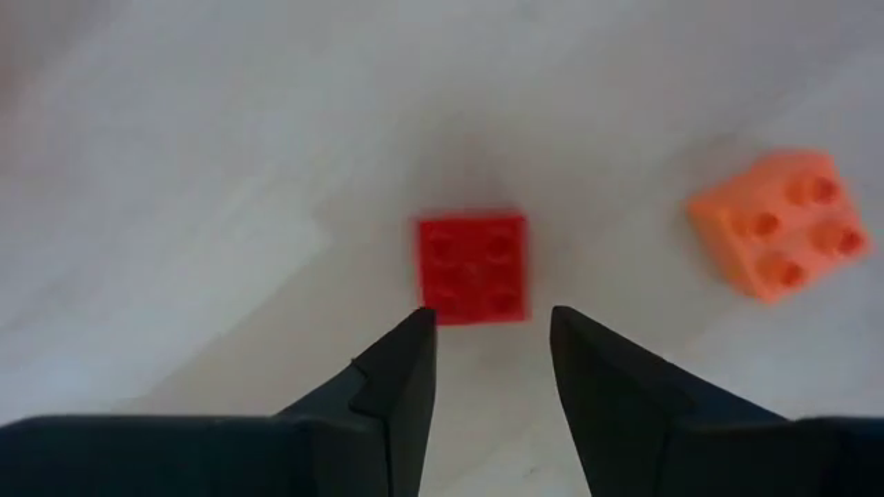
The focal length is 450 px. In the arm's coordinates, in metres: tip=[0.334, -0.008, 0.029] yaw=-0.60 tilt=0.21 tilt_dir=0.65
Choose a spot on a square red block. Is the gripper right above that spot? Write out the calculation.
Square red block: at (471, 267)
Going straight down, the gripper lands at: (478, 313)
Offset right in the picture ≈ -0.002 m
Offset up in the picture ≈ 0.013 m
Picture right, in the arm's axes = (cos(yaw), sin(yaw)) = (cos(-0.60), sin(-0.60)) = (0.825, -0.565)
Picture up, in the arm's axes = (-sin(yaw), cos(yaw)) = (0.565, 0.825)
Move = offset right × picture right + offset up × picture up = -0.002 × (0.825, -0.565) + 0.013 × (0.565, 0.825) = (0.006, 0.012) m
New position = tip + move = (0.334, -0.008) + (0.006, 0.012) = (0.340, 0.004) m
Length of the move = √(0.006² + 0.012²) = 0.013 m
Lined up (within 0.02 m)? 0.013 < 0.02, so yes
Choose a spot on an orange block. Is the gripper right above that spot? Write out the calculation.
Orange block: at (778, 238)
Going straight down, the gripper lands at: (478, 313)
Offset right in the picture ≈ 0.081 m
Offset up in the picture ≈ 0.021 m
Picture right, in the arm's axes = (cos(yaw), sin(yaw)) = (cos(-0.60), sin(-0.60)) = (0.825, -0.565)
Picture up, in the arm's axes = (-sin(yaw), cos(yaw)) = (0.565, 0.825)
Move = offset right × picture right + offset up × picture up = 0.081 × (0.825, -0.565) + 0.021 × (0.565, 0.825) = (0.079, -0.028) m
New position = tip + move = (0.334, -0.008) + (0.079, -0.028) = (0.413, -0.036) m
Length of the move = √(0.079² + (-0.028)²) = 0.084 m
Lined up (within 0.02 m)? 0.084 ≥ 0.02, so no
